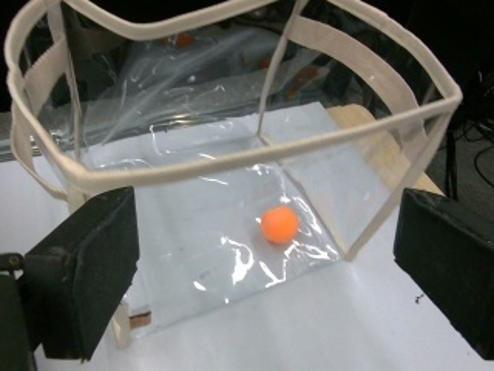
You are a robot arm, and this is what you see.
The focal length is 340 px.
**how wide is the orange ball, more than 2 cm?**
yes

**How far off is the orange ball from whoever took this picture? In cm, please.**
approx. 36.7 cm

